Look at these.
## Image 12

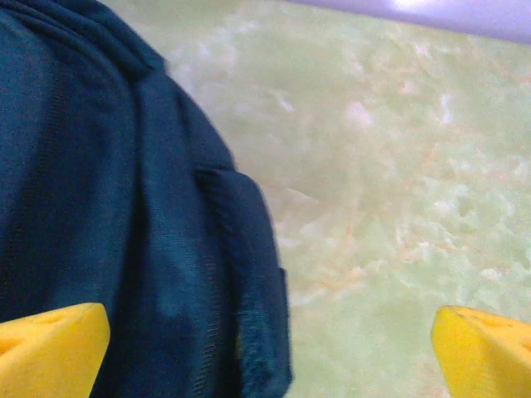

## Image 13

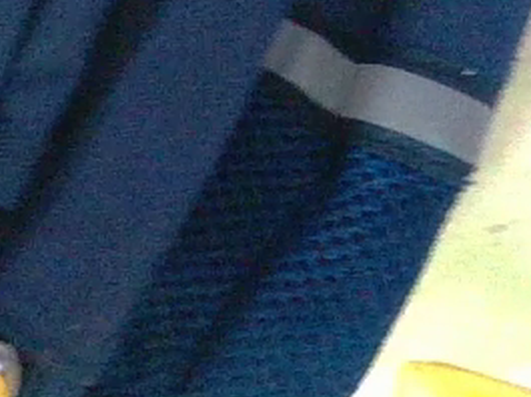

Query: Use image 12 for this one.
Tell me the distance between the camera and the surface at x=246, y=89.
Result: 0.209 meters
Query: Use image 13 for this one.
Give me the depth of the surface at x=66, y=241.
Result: 0.124 meters
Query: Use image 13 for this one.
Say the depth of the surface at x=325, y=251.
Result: 0.140 meters
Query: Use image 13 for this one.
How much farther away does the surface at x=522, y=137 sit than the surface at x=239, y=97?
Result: 0.081 meters
